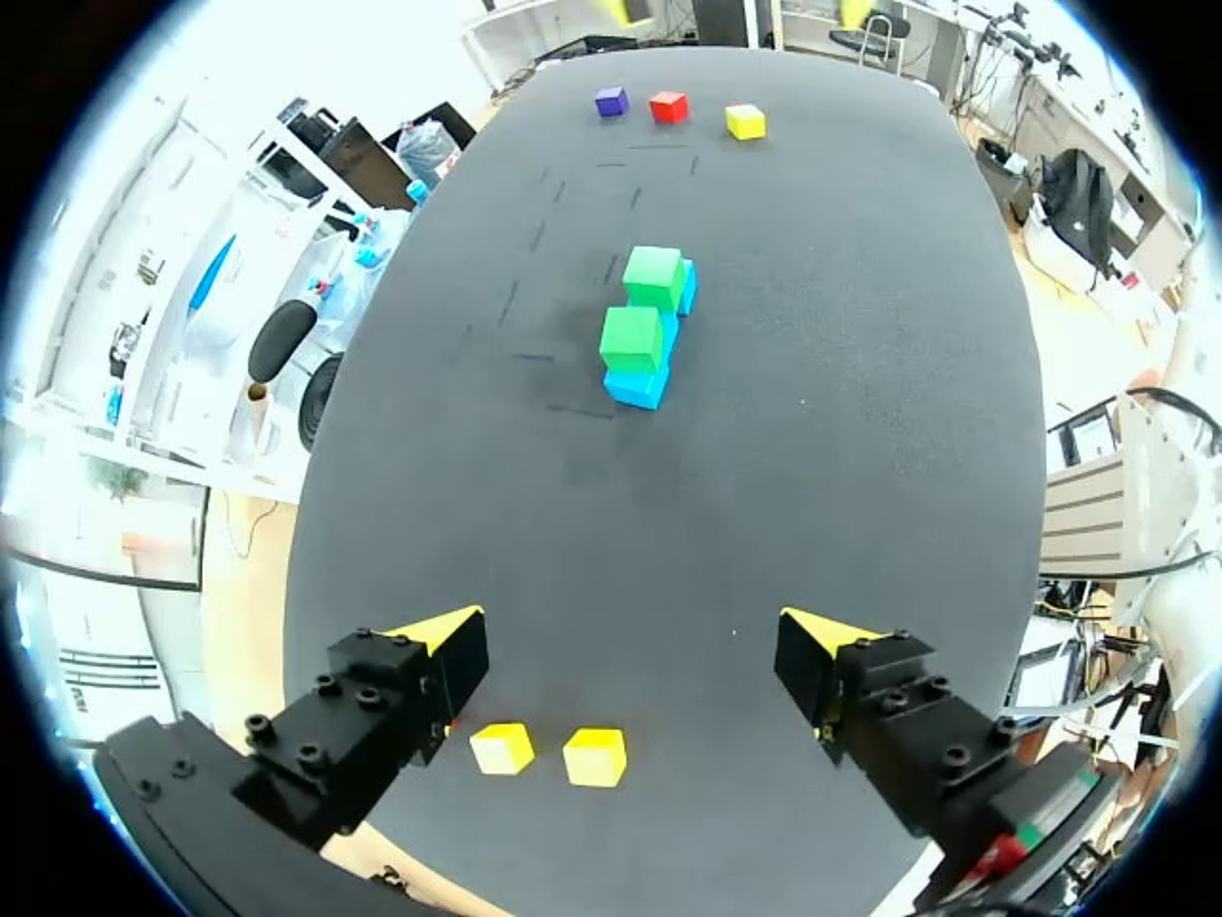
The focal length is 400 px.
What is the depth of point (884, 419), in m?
0.226
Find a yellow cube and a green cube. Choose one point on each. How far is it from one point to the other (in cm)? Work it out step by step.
Yellow cube: pixel (596, 759), depth: about 19.3 cm
Green cube: pixel (631, 348), depth: about 21.0 cm
Difference in the image plane: about 23.9 cm
Depth difference = 21.0 - 19.3 = 1.7 cm
Total distance = sqrt(difference in the image plane^2 + depth difference^2) = sqrt(23.9^2 + 1.7^2) = 24.0 cm
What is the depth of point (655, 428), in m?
0.260
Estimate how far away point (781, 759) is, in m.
0.197
